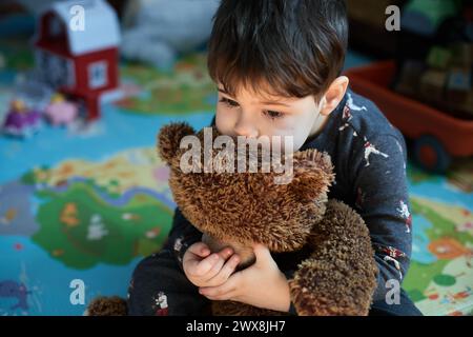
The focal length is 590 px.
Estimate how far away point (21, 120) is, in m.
1.29
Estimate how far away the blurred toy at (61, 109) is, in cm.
134.5
